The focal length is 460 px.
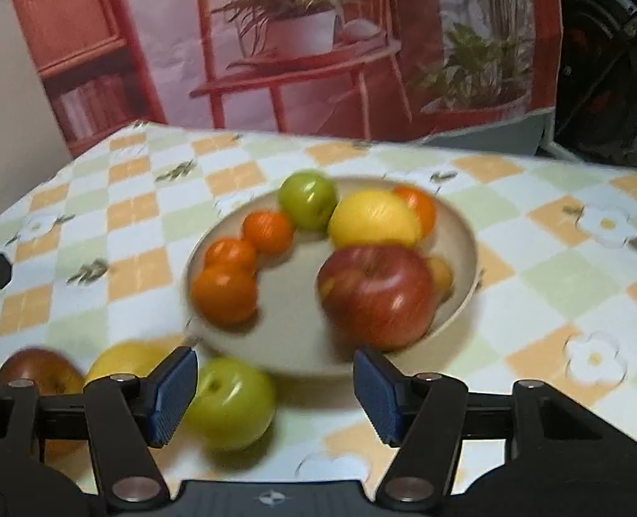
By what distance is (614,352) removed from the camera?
0.769 feet

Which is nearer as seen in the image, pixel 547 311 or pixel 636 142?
pixel 547 311

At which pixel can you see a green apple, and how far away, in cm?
[231, 409], 20.8 cm

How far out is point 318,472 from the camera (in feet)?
0.703

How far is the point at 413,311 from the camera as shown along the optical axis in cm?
22.5

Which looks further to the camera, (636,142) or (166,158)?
(636,142)

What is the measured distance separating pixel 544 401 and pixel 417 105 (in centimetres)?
105.0

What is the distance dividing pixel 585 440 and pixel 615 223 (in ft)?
1.071

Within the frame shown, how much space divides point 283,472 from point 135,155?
1.559 ft

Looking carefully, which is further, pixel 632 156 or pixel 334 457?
pixel 632 156

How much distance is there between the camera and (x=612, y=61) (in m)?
0.962

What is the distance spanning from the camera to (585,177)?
15.11 inches

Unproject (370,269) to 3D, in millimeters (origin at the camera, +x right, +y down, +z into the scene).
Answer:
(26, 6, 235)

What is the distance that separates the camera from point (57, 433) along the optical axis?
0.082m

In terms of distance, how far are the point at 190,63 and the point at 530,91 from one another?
0.882 m

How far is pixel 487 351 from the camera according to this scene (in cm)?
25.6

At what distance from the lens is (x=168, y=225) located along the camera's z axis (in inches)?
16.28

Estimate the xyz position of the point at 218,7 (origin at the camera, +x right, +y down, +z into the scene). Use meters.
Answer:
(-0.182, -0.478, 0.777)
